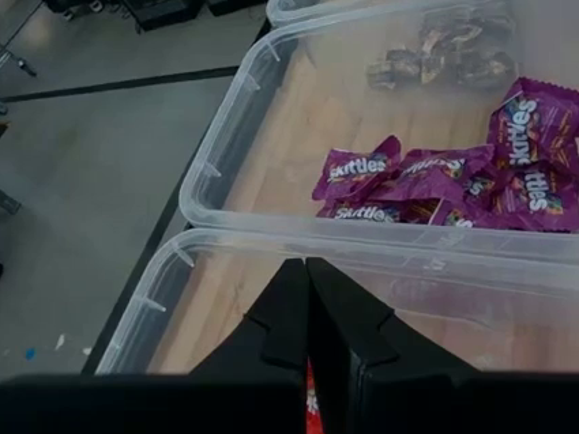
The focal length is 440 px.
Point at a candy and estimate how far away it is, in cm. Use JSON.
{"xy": [356, 172], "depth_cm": 39.2}
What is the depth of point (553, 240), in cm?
18.2
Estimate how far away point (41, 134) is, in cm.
286.6
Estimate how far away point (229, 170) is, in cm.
33.7
